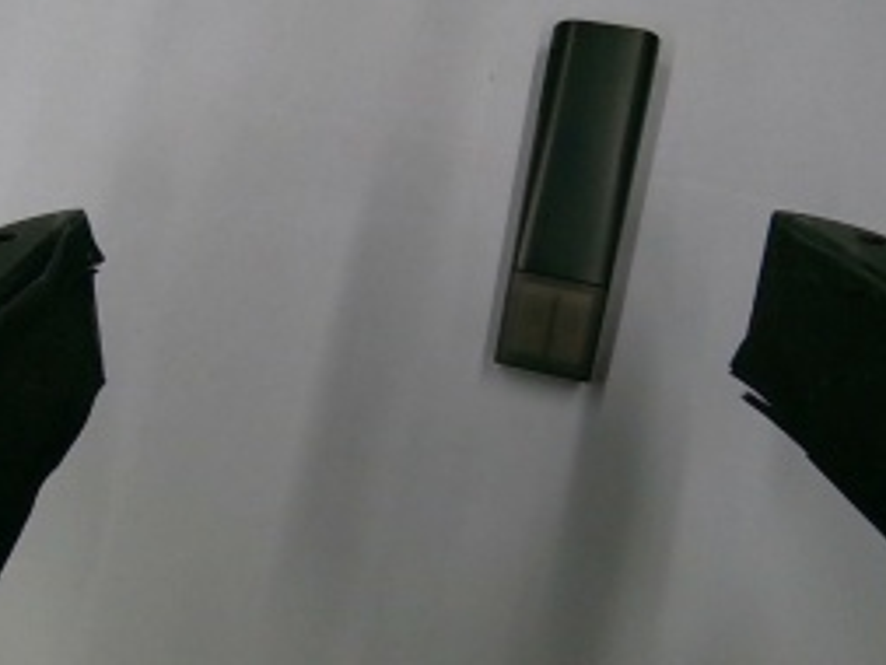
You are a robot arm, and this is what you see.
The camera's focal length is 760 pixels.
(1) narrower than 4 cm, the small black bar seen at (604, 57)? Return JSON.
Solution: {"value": true}
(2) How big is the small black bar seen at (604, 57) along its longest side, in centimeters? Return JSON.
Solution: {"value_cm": 6.1}
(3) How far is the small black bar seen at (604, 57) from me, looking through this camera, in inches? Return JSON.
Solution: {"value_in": 5.2}
